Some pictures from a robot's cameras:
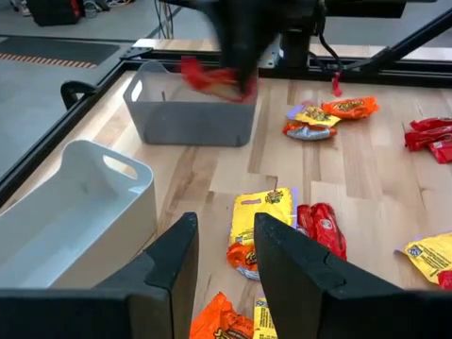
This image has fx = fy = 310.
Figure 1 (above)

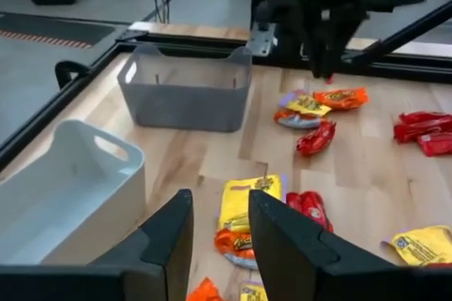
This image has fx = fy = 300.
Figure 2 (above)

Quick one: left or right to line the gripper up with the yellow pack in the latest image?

right

